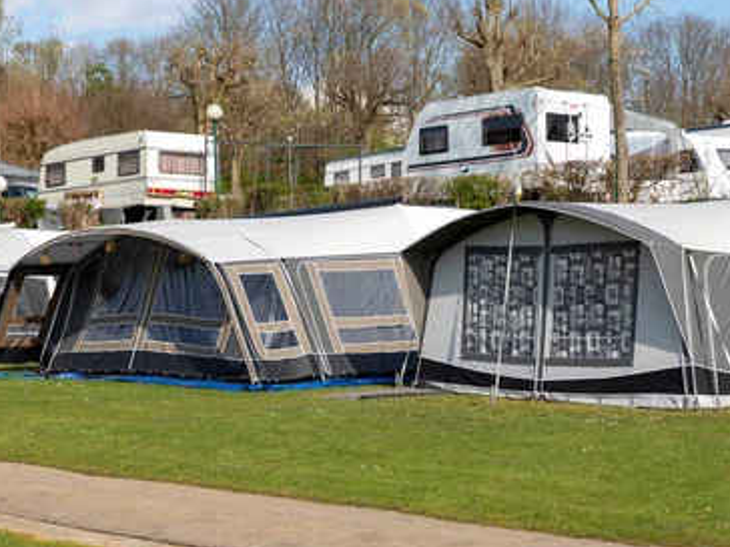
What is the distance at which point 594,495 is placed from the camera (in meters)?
10.6

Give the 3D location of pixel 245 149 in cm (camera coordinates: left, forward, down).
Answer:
(453, 5879, -472)

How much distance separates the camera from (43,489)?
1167cm

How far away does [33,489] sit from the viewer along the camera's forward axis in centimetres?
1169

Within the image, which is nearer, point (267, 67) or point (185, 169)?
point (185, 169)

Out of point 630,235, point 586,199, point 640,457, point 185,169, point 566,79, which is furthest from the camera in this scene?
point 566,79

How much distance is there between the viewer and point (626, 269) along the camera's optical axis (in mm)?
17150

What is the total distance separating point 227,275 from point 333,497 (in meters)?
9.76

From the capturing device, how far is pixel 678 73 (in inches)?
2649

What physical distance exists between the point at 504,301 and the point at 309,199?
47.4 ft

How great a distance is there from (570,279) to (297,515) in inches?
324

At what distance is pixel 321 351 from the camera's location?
2072 centimetres

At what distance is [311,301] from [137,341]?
313 cm

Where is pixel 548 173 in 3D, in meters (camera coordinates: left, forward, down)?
(-3.25, 27.12, -1.78)

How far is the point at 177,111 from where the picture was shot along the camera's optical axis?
7226 centimetres

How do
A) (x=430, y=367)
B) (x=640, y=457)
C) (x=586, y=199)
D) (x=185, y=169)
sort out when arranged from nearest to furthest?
(x=640, y=457)
(x=430, y=367)
(x=586, y=199)
(x=185, y=169)

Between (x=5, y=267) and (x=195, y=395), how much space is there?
34.8 ft

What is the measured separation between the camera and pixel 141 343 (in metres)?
22.4

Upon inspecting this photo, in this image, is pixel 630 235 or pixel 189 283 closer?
pixel 630 235

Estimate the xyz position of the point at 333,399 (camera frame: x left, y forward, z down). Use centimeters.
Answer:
(37, 1833, 151)

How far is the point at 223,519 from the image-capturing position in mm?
10200

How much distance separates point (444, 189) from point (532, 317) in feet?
34.4

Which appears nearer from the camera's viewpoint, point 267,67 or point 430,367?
point 430,367
